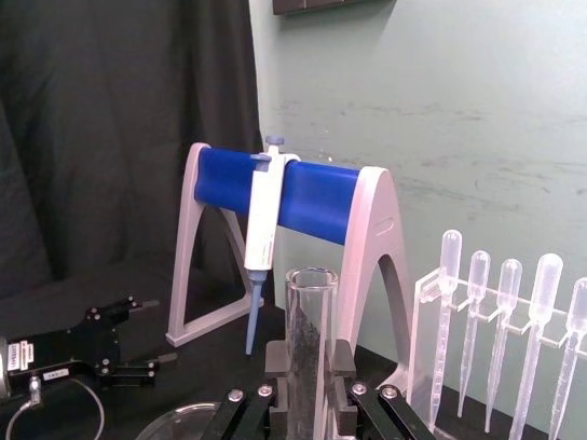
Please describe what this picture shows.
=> A robotic gripper holds a clear glass tube in front of a stand with a hanging micropipette, with a rack of plastic transfer pipettes to the right and another mechanical gripper to the left on a dark surface.
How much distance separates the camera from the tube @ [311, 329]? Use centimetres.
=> 14.2 centimeters
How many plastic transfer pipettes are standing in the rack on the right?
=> There are five plastic transfer pipettes in the rack.
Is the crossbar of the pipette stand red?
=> No, the crossbar of the stand is blue.
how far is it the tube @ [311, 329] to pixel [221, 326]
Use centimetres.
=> 53.3 centimeters
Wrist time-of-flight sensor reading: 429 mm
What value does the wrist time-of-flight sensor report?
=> 429 mm
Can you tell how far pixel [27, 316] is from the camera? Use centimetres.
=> 67.3 centimeters
